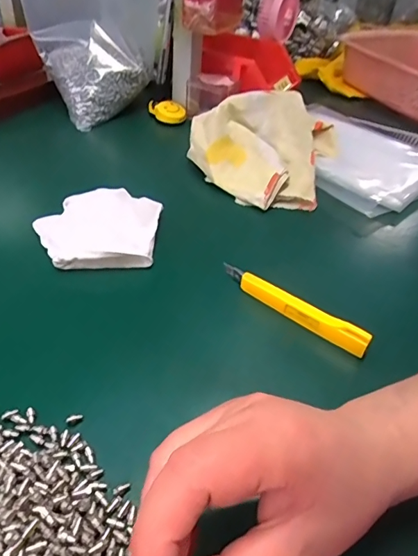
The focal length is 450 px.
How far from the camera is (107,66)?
60.5 cm

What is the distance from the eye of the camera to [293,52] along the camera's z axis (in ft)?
2.917

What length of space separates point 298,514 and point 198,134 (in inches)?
17.47

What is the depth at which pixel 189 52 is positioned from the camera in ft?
1.989

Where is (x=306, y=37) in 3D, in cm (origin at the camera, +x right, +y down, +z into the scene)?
(19.2, -47.4, 87.8)

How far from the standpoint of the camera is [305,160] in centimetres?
50.6

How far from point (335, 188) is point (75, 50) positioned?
1.294ft

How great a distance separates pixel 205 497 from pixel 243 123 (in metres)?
0.471

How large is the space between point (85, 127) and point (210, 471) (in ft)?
1.816

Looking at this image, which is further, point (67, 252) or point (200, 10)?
point (200, 10)

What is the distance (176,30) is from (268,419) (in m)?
0.577

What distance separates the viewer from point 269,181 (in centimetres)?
47.8

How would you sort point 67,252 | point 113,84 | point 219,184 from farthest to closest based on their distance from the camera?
1. point 113,84
2. point 219,184
3. point 67,252

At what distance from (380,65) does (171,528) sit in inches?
30.39

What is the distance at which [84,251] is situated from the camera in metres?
0.381

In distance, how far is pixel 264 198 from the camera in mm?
473

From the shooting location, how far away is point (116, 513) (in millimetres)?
240

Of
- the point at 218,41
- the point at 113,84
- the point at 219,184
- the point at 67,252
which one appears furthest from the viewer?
the point at 218,41

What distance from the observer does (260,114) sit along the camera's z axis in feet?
1.748

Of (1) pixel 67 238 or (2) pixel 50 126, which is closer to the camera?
(1) pixel 67 238

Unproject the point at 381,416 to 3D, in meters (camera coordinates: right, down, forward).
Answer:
(0.085, 0.068, 0.220)

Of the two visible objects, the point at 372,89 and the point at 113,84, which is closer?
the point at 113,84

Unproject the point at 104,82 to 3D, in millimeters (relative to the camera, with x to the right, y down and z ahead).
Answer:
(-140, -261, 597)
